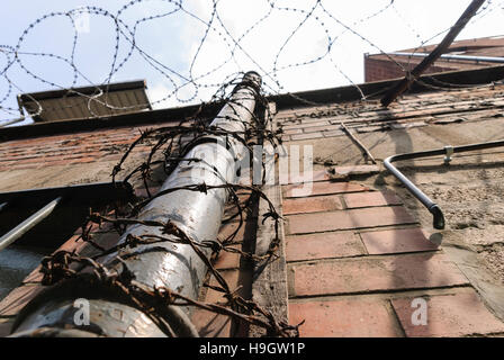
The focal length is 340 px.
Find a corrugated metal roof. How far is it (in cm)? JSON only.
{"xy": [87, 101], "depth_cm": 458.6}
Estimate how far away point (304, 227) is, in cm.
105.0
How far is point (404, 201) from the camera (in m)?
1.090
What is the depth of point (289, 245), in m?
0.984
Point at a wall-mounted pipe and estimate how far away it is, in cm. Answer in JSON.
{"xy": [162, 254], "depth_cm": 69.0}
